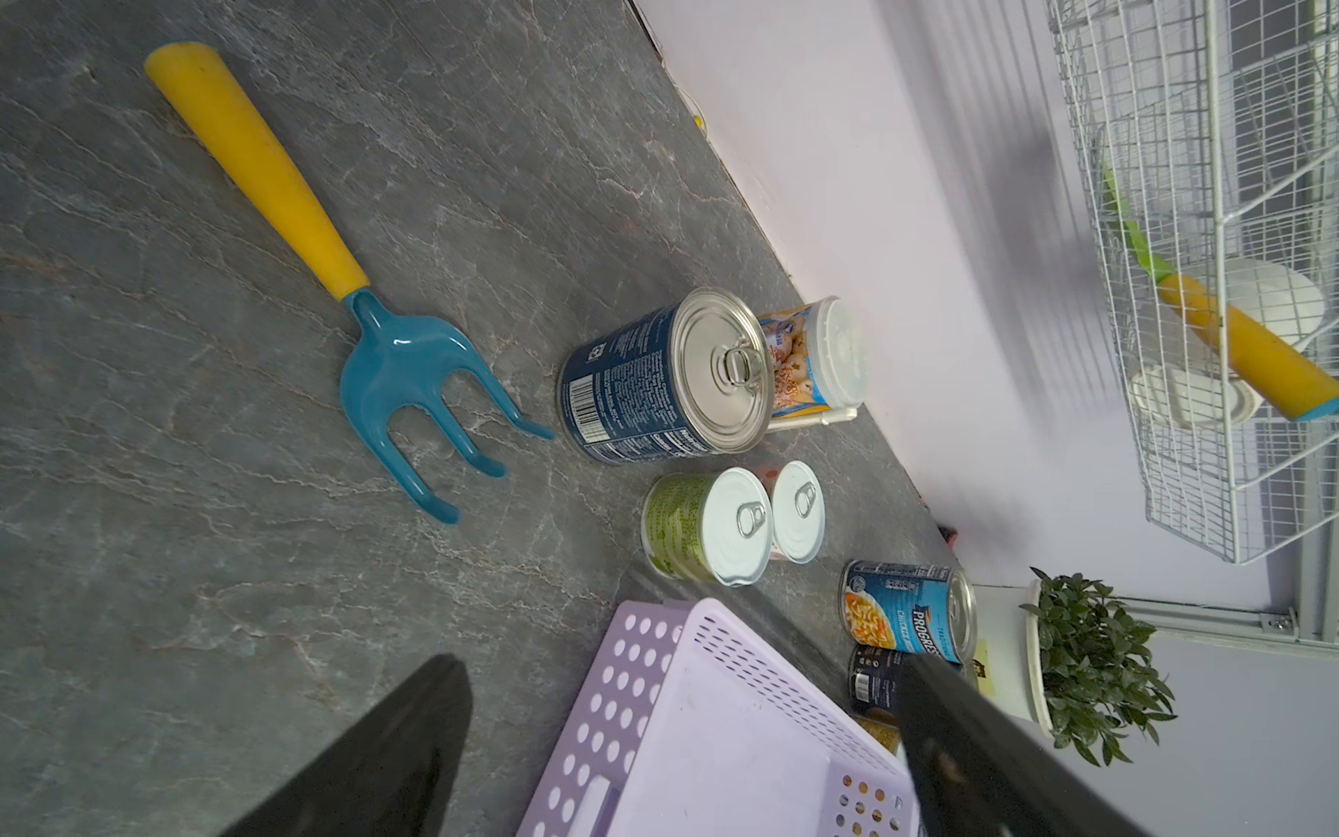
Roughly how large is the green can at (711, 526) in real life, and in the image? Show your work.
Physical size ≈ 9.5 cm
Edges: (641, 526), (772, 526)
Size in pixels = 772 − 641 = 131 px
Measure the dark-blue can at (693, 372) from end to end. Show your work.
Physical size ≈ 13.2 cm
Edges: (557, 387), (769, 365)
Size in pixels = √((769 − 557)² + (387 − 365)²) = 213 px
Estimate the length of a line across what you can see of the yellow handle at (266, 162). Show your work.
Physical size ≈ 2.3 cm
Edges: (238, 186), (283, 150)
Size in pixels = √((283 − 238)² + (186 − 150)²) = 58 px
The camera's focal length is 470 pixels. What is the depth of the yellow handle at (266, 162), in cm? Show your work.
Distance from the camera = focal length × physical size ÷ size in pixels = 470 × 2.3 ÷ 58 = 18.6 cm
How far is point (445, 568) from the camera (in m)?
0.247
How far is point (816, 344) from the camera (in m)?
0.269
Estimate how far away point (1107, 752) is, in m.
0.522
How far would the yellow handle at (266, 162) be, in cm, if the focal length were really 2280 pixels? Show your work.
Distance from the camera = focal length × physical size ÷ size in pixels = 2280 × 2.3 ÷ 58 = 90.4 cm
